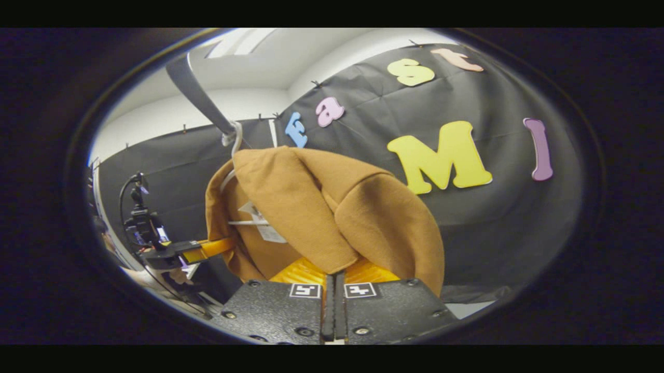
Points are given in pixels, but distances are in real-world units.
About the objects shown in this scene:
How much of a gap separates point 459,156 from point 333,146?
0.621 meters

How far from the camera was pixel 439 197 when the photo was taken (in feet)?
1.634

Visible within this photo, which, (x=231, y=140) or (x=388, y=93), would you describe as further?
(x=388, y=93)

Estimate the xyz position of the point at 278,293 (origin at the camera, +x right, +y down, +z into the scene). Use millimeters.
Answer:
(-28, 55, 62)

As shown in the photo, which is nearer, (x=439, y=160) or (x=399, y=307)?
(x=399, y=307)

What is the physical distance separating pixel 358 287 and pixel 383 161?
2.099ft

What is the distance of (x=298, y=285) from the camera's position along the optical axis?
0.236 feet

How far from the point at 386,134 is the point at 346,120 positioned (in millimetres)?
225

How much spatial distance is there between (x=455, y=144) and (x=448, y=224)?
362 millimetres

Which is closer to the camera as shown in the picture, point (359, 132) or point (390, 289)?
point (390, 289)

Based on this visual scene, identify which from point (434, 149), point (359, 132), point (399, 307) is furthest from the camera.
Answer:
point (359, 132)

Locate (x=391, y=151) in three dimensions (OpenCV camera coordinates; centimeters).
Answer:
(23.9, -21.9, 57.9)

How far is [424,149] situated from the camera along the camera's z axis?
466 mm

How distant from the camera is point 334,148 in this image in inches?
31.23

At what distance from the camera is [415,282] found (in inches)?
2.58

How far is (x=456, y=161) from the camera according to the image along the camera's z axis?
0.381 metres

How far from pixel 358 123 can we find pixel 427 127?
1.042ft

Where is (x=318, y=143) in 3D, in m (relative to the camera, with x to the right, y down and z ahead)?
(-0.082, -0.369, 0.862)

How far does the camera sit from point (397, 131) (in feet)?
1.680

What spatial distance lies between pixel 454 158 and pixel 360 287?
0.547 meters

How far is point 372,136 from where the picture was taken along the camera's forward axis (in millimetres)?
605

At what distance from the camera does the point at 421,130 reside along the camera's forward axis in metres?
0.435

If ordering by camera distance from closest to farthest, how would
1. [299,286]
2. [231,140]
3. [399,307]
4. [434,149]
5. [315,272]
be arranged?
[399,307] < [299,286] < [315,272] < [231,140] < [434,149]
